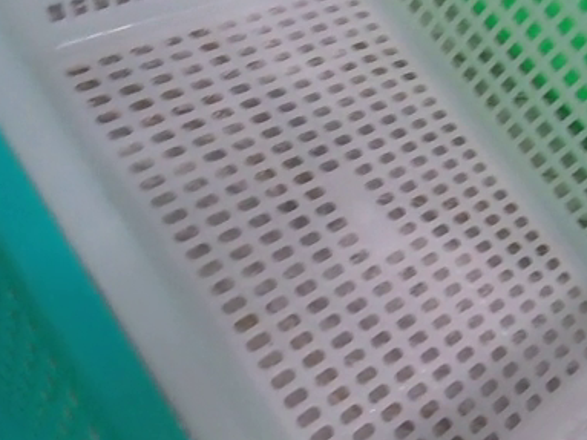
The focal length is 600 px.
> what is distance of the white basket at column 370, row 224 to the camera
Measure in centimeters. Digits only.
29.1
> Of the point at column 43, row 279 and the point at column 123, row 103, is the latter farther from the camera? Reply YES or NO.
YES
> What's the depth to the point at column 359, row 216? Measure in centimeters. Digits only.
29.2
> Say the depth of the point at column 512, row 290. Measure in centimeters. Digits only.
29.3
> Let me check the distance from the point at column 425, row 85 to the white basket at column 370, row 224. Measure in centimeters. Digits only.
10.1
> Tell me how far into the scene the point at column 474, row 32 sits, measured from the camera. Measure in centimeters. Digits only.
32.2
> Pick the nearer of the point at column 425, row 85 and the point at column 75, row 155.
point at column 75, row 155
